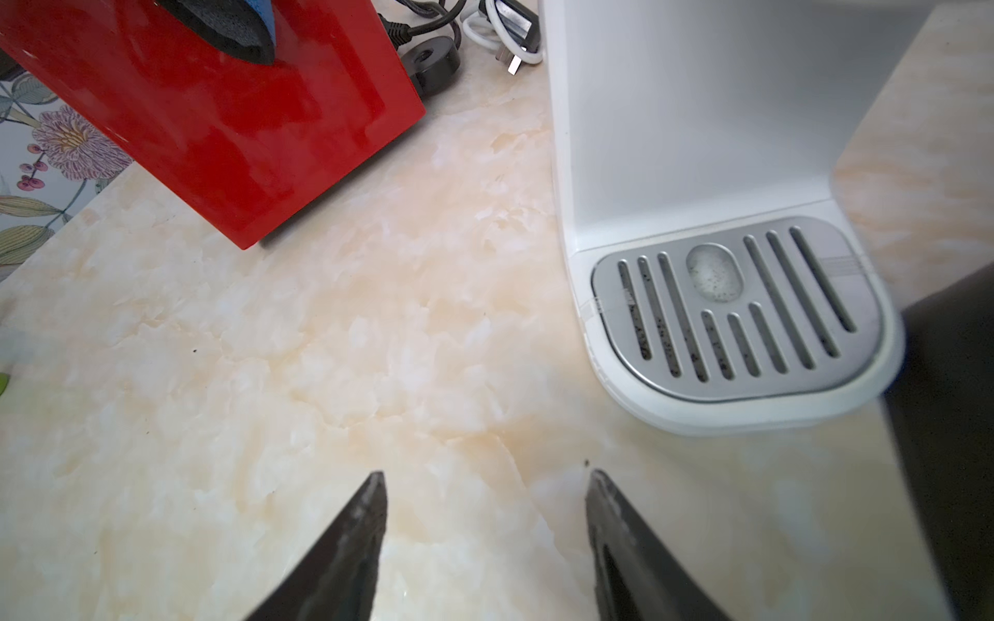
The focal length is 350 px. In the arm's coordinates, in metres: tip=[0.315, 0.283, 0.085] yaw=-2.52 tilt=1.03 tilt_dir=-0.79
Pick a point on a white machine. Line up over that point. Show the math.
White machine: at (712, 100)
Where the gripper would land: (530, 506)
Error right in the picture ≈ 0.088 m
Error up in the picture ≈ 0.120 m
Picture right, in the arm's axes = (cos(yaw), sin(yaw)) = (cos(-2.52), sin(-2.52)) = (-0.813, -0.582)
Picture up, in the arm's axes = (-sin(yaw), cos(yaw)) = (0.582, -0.813)
Move = error right × picture right + error up × picture up = 0.088 × (-0.813, -0.582) + 0.120 × (0.582, -0.813) = (-0.002, -0.149) m
Goal = tip + move = (0.315, 0.283) + (-0.002, -0.149) = (0.313, 0.134) m
Distance to move = √((-0.002)² + (-0.149)²) = 0.149 m
Lined up before moving (within 0.02 m)? 0.149 ≥ 0.02, so no
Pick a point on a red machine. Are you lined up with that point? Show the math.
Red machine: at (250, 136)
Where the gripper would land: (530, 506)
Error right in the picture ≈ -0.155 m
Error up in the picture ≈ 0.190 m
Picture right, in the arm's axes = (cos(yaw), sin(yaw)) = (cos(-2.52), sin(-2.52)) = (-0.813, -0.582)
Picture up, in the arm's axes = (-sin(yaw), cos(yaw)) = (0.582, -0.813)
Move = error right × picture right + error up × picture up = -0.155 × (-0.813, -0.582) + 0.190 × (0.582, -0.813) = (0.237, -0.064) m
Goal = tip + move = (0.315, 0.283) + (0.237, -0.064) = (0.552, 0.219) m
Distance to move = √(0.237² + (-0.064)²) = 0.245 m
Lined up (within 0.02 m)? 0.245 ≥ 0.02, so no
